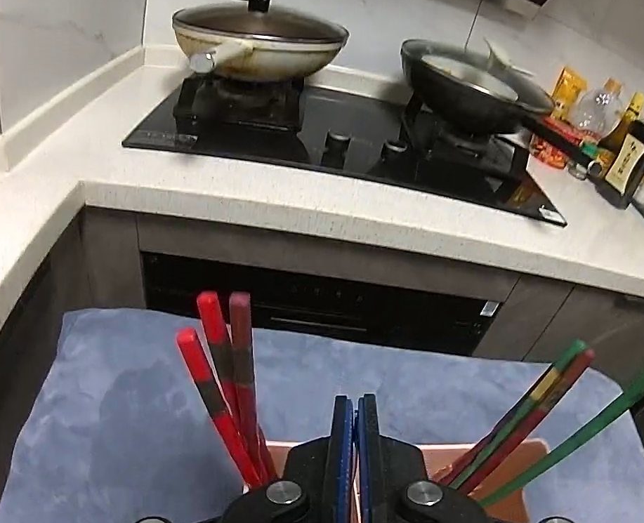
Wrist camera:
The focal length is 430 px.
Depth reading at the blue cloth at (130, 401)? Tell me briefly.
35.3 centimetres or so.
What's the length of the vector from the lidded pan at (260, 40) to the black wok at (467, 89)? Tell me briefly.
About 34.4 centimetres.
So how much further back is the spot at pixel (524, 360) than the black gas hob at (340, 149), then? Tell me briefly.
11.9 centimetres.
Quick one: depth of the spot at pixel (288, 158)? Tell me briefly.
Depth: 64.1 centimetres.
